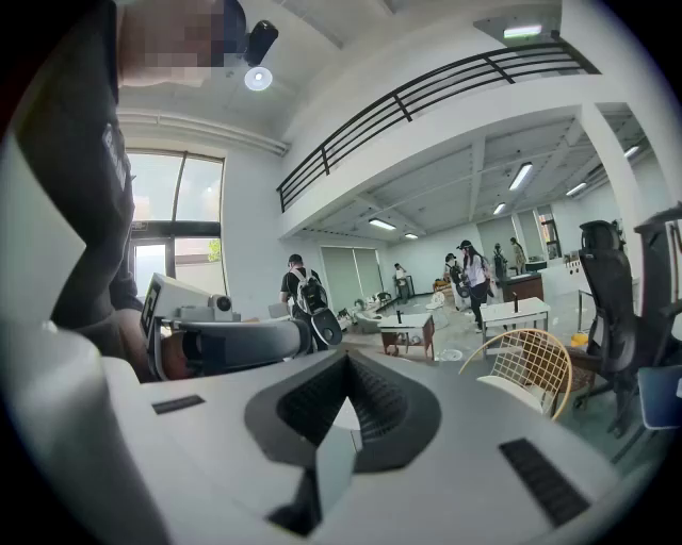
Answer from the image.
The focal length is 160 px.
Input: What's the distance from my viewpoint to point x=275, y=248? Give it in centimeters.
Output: Roughly 348.6 centimeters from the viewpoint.
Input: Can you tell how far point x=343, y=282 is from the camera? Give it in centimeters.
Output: Its depth is about 520.1 centimeters.
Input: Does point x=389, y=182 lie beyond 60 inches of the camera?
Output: Yes.
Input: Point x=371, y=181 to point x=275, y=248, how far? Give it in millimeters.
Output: Straight line: 2529 millimeters.
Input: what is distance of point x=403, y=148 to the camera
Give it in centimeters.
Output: It's 161.0 centimeters away.
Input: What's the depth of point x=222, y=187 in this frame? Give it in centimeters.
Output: Somewhere near 281.3 centimeters.
